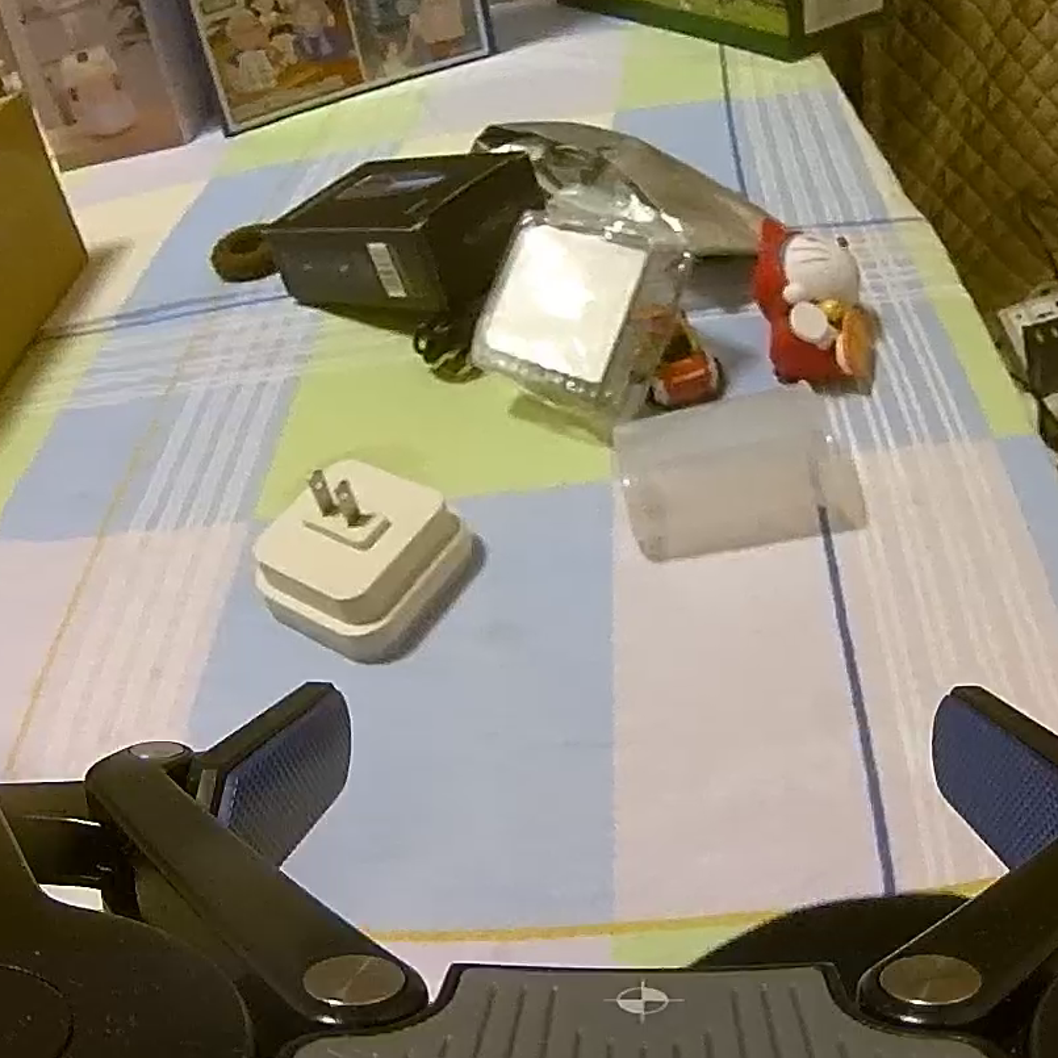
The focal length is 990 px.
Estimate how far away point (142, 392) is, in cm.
45.9
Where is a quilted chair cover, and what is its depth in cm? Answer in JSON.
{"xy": [1048, 46], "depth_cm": 80.4}
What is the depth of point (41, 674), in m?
0.33
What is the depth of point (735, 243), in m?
0.44
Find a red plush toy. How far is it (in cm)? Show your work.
Pixel: (807, 277)
Opposite edges: (794, 230), (829, 381)
Size in pixels = √((829 − 794)² + (381 − 230)²) = 155 px
Physical size ≈ 6.5 cm
Depth = focal length × physical size ÷ size in pixels = 990 × 6.5 ÷ 155 = 41.5 cm
